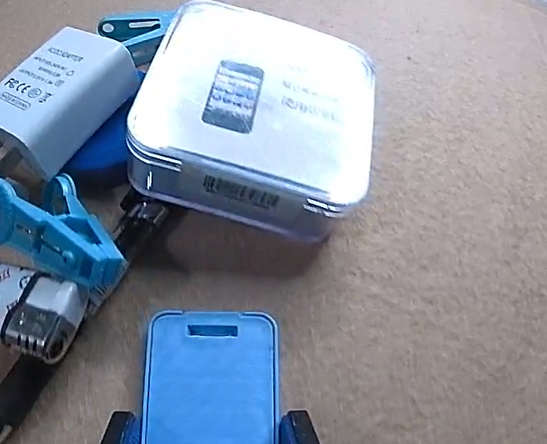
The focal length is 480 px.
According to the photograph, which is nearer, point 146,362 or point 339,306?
point 146,362

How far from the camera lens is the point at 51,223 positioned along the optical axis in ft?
0.38

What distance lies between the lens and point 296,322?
139mm

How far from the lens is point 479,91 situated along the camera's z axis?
0.20 meters

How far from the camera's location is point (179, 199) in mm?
141

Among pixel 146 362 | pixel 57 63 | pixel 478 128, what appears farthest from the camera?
pixel 478 128

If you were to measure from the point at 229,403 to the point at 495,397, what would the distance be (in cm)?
8.2

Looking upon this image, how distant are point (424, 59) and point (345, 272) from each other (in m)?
0.12

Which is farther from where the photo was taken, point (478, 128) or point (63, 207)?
point (478, 128)

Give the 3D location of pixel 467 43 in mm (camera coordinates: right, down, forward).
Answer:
(98, -91, 218)

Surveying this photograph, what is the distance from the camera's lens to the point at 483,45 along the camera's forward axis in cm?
22.0

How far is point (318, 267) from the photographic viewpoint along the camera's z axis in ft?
0.49

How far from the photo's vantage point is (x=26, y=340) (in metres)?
0.11

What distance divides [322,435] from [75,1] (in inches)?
9.24

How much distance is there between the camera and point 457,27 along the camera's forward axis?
22.6 cm

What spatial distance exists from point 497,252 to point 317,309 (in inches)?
2.72

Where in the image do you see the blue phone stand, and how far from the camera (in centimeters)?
[210,431], 11.1 centimeters

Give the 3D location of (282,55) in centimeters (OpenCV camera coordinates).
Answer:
(0.4, -5.4, 15.2)
